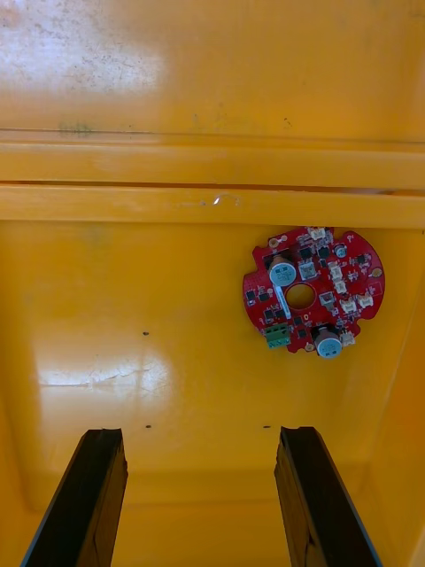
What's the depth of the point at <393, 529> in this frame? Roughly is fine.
It's roughly 279 mm from the lens.
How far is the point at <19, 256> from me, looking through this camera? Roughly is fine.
It's about 215 mm away.
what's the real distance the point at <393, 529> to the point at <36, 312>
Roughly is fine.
Around 325 mm.
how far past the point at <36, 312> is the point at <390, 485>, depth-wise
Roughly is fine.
by 51 mm
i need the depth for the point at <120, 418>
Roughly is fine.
Around 267 mm.
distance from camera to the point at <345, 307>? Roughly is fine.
Looks like 227 mm.
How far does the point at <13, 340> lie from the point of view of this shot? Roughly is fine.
Approximately 237 mm.
